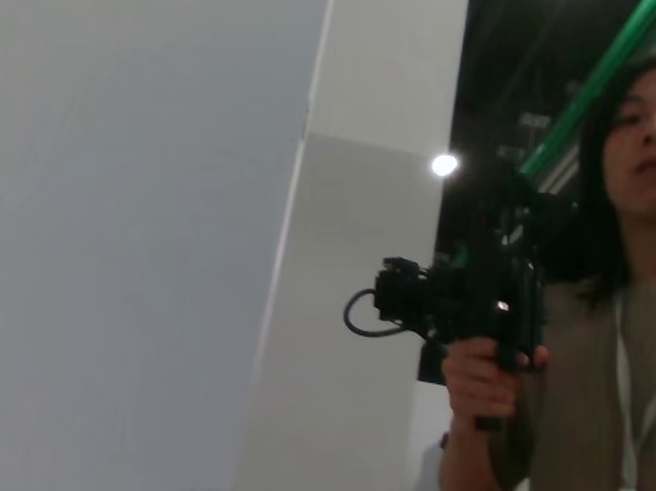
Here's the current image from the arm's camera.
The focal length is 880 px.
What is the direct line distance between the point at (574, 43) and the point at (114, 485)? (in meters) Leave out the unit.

3.63

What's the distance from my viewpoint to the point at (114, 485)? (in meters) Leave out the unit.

0.74

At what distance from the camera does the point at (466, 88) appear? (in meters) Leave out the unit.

4.48

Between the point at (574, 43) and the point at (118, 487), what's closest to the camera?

point at (118, 487)

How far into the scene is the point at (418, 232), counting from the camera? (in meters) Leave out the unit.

2.01

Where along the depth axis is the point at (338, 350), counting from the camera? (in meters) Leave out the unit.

1.90

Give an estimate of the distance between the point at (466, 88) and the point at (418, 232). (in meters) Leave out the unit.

2.63

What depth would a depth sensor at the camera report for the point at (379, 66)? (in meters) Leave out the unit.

2.14

